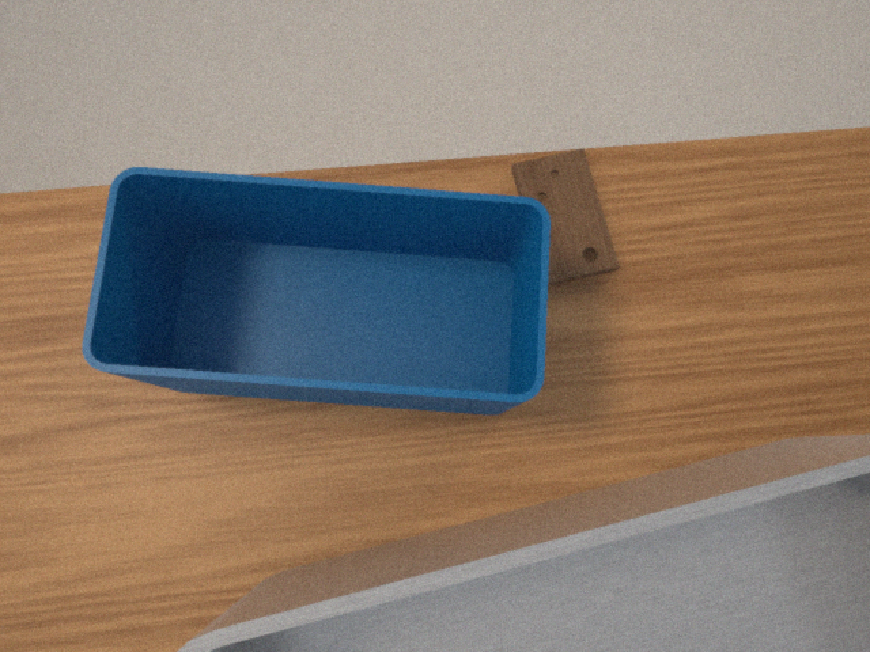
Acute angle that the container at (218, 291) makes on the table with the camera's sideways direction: 4°
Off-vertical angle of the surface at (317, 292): 90°
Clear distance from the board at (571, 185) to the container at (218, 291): 1.3cm
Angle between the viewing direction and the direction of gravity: 11°
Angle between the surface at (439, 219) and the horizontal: 90°
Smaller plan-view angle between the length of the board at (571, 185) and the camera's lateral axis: 76°
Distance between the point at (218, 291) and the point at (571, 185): 21.5cm
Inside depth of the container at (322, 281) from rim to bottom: 9.0cm
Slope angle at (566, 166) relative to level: 1°
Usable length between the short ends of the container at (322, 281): 19.0cm
